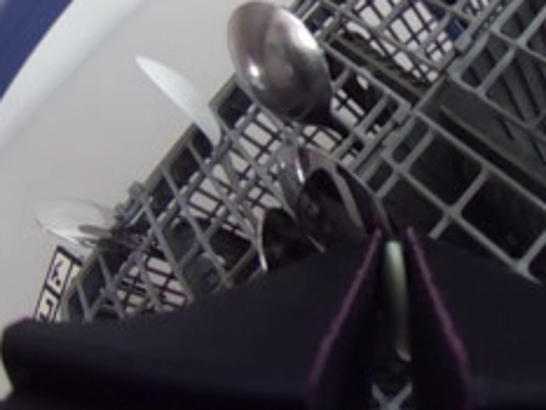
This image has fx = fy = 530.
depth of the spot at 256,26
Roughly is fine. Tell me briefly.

It's about 13 cm away.

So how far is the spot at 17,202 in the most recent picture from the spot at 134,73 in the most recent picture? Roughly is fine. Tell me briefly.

They're about 22 cm apart.

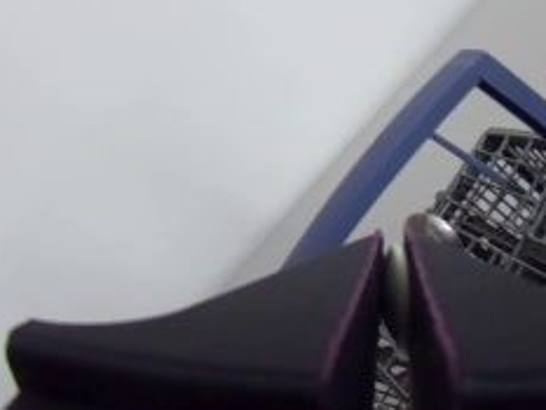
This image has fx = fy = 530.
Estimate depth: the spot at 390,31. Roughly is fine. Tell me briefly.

Close to 63 cm.

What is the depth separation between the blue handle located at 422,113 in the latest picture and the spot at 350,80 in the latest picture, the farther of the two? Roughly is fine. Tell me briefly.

Depth difference is 47 cm.

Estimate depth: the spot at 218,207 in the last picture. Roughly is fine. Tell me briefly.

Depth: 73 cm.

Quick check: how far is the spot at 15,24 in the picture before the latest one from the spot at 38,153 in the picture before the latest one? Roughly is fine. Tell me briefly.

I get 56 cm.

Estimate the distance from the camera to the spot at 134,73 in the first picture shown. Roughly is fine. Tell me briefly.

About 50 cm from the camera.

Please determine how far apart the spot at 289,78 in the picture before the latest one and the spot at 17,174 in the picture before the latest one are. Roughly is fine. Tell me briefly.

Roughly 56 cm in a straight line.

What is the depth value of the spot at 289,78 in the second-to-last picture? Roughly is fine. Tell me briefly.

Roughly 14 cm from the viewpoint.

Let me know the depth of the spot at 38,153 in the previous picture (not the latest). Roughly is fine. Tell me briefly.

58 cm or so.

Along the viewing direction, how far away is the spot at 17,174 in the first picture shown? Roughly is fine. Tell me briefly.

Around 60 cm.

